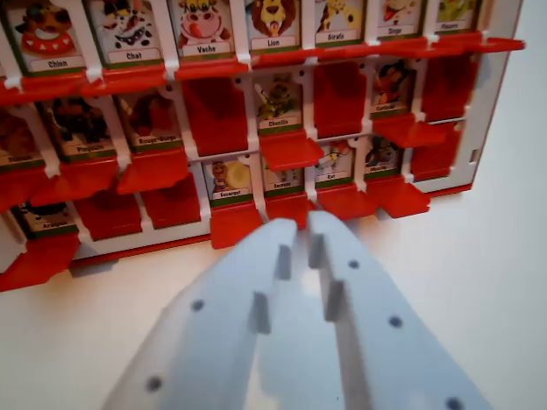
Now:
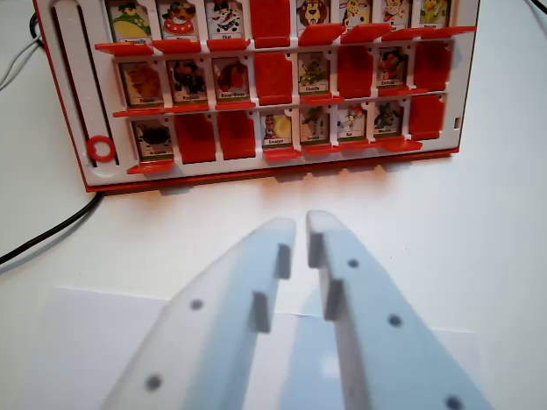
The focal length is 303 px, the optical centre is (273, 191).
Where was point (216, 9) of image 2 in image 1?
[108, 11]
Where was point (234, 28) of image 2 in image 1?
[145, 41]
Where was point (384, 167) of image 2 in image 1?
[377, 215]
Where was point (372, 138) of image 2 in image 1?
[362, 184]
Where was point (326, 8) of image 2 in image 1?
[294, 2]
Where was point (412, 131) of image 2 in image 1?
[415, 171]
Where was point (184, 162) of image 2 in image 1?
[95, 239]
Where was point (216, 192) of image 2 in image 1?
[151, 267]
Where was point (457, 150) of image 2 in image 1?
[470, 187]
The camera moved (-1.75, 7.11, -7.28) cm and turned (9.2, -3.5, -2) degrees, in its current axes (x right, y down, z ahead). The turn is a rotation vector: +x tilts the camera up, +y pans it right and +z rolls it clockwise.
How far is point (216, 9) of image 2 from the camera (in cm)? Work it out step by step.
Match in image 1: (108, 11)
Lens distortion: small
Corrected for the turn = (108, 11) rotated by (-9.2, 3.5, 2) degrees = (147, 71)
Parallax in x = 147 - 216 = -69 px
Pixels from centre = 147 - 273 = -126 px
Depth = (focal length * move right - pixels from centre * move ahead) / parallax = (303 * (-1.75) - (-126) * (-7.28)) / (-69) = (-530.25 - 917.28) / (-69) = -1447.53 / (-69) = 21.0 cm
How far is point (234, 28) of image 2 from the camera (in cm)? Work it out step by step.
Match in image 1: (145, 41)
Lens distortion: small
Corrected for the turn = (145, 41) rotated by (-9.2, 3.5, 2) degrees = (177, 96)
Parallax in y = 96 - 28 = 68 px
Pixels from centre = 96 - 191 = -95 px
Depth = (focal length * move down - pixels from centre * move ahead) / parallax = (303 * 7.11 - (-95) * (-7.28)) / 68 = (2154.33 - 691.6) / 68 = 1462.73 / 68 = 21.5 cm
